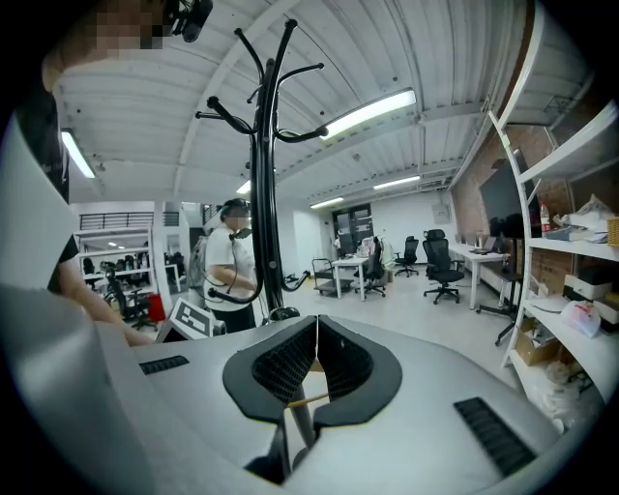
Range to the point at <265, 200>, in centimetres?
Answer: The estimated depth of the point at <265, 200> from the camera is 24.8 centimetres.
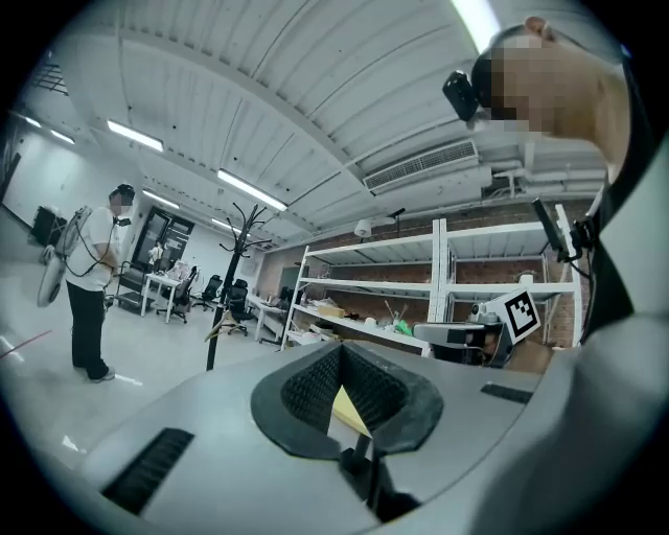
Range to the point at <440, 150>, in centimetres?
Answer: The estimated depth of the point at <440, 150> from the camera is 115.8 centimetres.
